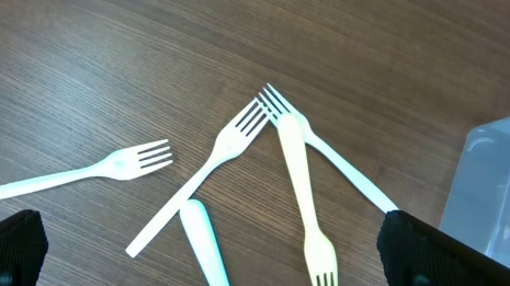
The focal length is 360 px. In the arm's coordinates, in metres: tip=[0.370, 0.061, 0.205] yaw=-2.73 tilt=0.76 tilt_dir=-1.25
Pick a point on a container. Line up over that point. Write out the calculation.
Container: at (503, 217)
Spot straight below the gripper: (189, 215)
Gap right in the image ≈ 0.231 m
Gap up in the image ≈ 0.002 m
Image right, in the arm's axes = (cos(yaw), sin(yaw)) = (cos(-2.73), sin(-2.73)) = (-0.916, -0.400)
Image up, in the arm's axes = (-sin(yaw), cos(yaw)) = (0.400, -0.916)
Move = gap right × image right + gap up × image up = 0.231 × (-0.916, -0.400) + 0.002 × (0.400, -0.916) = (-0.211, -0.094) m
New position = tip + move = (0.370, 0.061) + (-0.211, -0.094) = (0.159, -0.033) m
Length of the move = √((-0.211)² + (-0.094)²) = 0.231 m
Lined up already (within 0.02 m)? 0.231 ≥ 0.02, so no
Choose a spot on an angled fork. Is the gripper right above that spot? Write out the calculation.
Angled fork: at (131, 162)
Spot straight below the gripper: (189, 215)
Gap right in the image ≈ -0.052 m
Gap up in the image ≈ 0.043 m
Image right, in the arm's axes = (cos(yaw), sin(yaw)) = (cos(-2.73), sin(-2.73)) = (-0.916, -0.400)
Image up, in the arm's axes = (-sin(yaw), cos(yaw)) = (0.400, -0.916)
Move = gap right × image right + gap up × image up = -0.052 × (-0.916, -0.400) + 0.043 × (0.400, -0.916) = (0.065, -0.019) m
New position = tip + move = (0.370, 0.061) + (0.065, -0.019) = (0.435, 0.042) m
Length of the move = √(0.065² + (-0.019)²) = 0.068 m
Lined up (within 0.02 m)? 0.068 ≥ 0.02, so no
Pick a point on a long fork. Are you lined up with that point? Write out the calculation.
Long fork: at (240, 132)
Spot straight below the gripper: (189, 215)
Gap right in the image ≈ 0.044 m
Gap up in the image ≈ 0.074 m
Image right, in the arm's axes = (cos(yaw), sin(yaw)) = (cos(-2.73), sin(-2.73)) = (-0.916, -0.400)
Image up, in the arm's axes = (-sin(yaw), cos(yaw)) = (0.400, -0.916)
Move = gap right × image right + gap up × image up = 0.044 × (-0.916, -0.400) + 0.074 × (0.400, -0.916) = (-0.011, -0.085) m
New position = tip + move = (0.370, 0.061) + (-0.011, -0.085) = (0.359, -0.024) m
Length of the move = √((-0.011)² + (-0.085)²) = 0.086 m
Lined up (within 0.02 m)? 0.086 ≥ 0.02, so no
